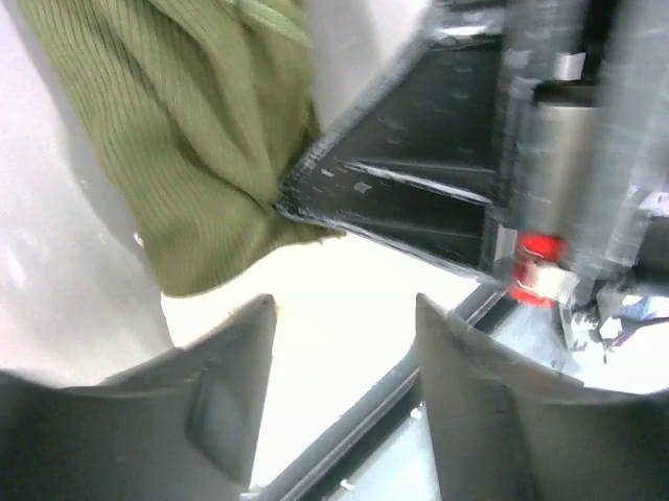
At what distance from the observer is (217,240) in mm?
137

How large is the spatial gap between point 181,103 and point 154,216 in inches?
1.36

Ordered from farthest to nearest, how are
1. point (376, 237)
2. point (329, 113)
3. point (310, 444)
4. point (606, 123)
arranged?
1. point (310, 444)
2. point (329, 113)
3. point (376, 237)
4. point (606, 123)

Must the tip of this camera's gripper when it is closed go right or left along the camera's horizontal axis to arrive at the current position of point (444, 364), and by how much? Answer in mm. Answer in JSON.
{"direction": "right", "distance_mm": 21}

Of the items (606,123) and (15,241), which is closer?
(606,123)

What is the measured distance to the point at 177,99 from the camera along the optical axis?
118mm

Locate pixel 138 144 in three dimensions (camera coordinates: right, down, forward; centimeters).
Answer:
(-5.9, -3.1, 11.9)

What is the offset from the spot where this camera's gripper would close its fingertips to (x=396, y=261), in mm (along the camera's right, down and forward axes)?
(26, -14, 48)

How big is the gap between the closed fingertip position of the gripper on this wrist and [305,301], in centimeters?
2.8

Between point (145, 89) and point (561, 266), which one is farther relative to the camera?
point (145, 89)

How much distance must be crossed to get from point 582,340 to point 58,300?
32.6cm

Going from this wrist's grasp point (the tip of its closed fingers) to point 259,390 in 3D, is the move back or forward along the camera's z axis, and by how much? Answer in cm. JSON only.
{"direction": "back", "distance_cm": 4.4}

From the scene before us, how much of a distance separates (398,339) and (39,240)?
0.157m

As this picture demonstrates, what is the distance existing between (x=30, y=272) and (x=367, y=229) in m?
0.102

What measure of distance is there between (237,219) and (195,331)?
4.4 centimetres

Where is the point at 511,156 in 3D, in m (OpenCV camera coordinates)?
(0.038, -0.021, 0.090)

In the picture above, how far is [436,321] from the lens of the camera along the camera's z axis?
0.112 meters

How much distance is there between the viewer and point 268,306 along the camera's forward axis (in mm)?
130

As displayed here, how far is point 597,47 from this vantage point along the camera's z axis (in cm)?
7.4

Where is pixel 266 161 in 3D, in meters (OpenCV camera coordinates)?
(-0.025, -0.030, 0.137)

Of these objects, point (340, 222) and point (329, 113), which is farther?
point (329, 113)

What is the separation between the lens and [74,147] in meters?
0.118

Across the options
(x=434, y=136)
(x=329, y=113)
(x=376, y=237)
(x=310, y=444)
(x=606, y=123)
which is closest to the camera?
(x=606, y=123)

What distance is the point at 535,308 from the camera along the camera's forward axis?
10.61 inches

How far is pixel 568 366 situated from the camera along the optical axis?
1.007ft

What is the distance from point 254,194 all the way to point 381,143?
0.163 ft

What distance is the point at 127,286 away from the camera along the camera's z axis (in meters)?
0.133
